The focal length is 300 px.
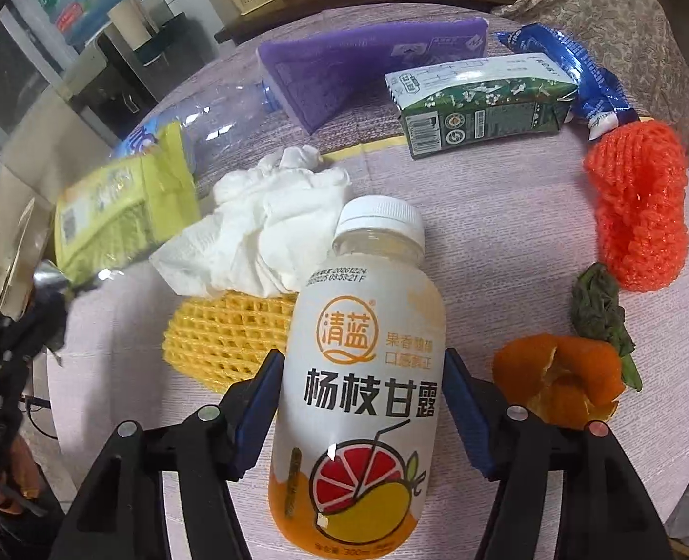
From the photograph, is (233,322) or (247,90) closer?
(233,322)

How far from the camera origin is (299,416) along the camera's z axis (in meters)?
0.08

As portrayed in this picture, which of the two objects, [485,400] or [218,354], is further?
[218,354]

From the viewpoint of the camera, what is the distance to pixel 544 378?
0.09 meters

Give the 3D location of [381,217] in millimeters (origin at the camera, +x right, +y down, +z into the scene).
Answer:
(13, -23, 108)

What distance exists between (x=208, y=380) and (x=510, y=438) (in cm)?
14.2

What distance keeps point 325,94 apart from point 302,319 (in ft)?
0.56

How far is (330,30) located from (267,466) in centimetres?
47.3

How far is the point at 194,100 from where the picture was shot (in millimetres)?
195

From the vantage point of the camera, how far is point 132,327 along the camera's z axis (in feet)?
0.67

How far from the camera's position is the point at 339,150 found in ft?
0.66

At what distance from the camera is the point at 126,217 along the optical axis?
0.14 m

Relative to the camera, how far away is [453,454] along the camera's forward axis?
0.12m

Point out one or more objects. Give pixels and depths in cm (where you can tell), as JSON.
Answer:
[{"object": "green stalk", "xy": [597, 309], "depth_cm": 10.5}, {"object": "green carton", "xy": [479, 104], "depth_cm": 13.6}, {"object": "orange juice bottle", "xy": [362, 392], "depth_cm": 7.7}, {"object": "blue wrapper", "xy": [596, 86]}, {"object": "purple bag", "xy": [362, 65], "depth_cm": 16.1}]

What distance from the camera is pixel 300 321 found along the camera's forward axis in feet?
0.31

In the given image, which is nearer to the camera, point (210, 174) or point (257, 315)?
point (257, 315)

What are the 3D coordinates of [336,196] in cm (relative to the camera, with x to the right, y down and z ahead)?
(-0.4, -3.9, 13.5)

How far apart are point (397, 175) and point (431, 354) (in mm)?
127
